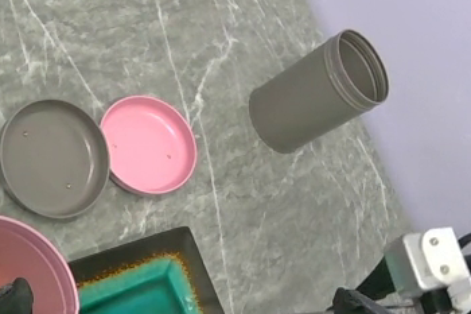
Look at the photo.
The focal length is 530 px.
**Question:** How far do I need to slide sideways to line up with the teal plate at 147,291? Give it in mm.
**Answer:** 52 millimeters to the left

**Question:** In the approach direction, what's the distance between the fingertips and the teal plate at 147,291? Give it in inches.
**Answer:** ~8.5 inches

